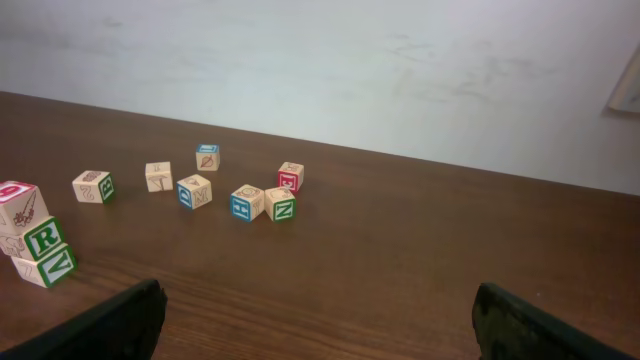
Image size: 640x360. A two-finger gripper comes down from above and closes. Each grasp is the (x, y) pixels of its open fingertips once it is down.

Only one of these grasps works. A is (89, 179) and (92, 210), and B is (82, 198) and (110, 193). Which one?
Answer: A

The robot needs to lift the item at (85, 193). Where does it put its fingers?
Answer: [[63, 193], [130, 190]]

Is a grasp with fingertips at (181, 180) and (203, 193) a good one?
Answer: No

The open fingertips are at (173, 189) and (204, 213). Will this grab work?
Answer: Yes

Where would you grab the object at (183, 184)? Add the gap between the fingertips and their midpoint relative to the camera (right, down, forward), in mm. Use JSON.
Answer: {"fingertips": [[174, 210], [219, 189]], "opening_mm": 68, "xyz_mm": [-153, 27, 419]}

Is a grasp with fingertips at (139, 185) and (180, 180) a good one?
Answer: Yes

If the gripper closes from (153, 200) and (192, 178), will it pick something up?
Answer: No

